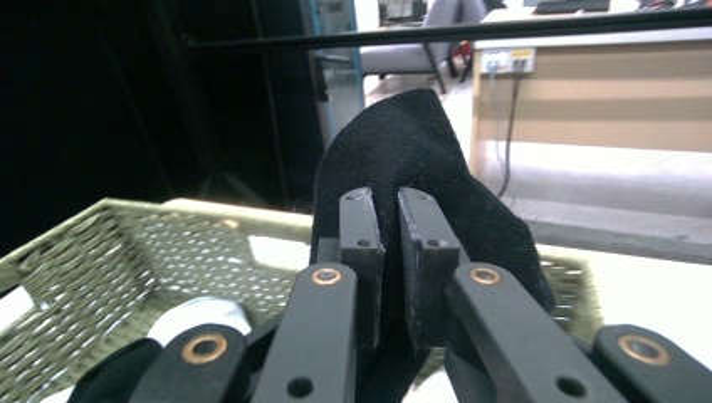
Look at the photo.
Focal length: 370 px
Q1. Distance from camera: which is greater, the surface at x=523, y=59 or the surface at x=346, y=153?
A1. surface at x=523, y=59

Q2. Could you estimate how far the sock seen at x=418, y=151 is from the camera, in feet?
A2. 0.4

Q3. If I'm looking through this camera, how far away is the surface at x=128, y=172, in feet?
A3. 4.1

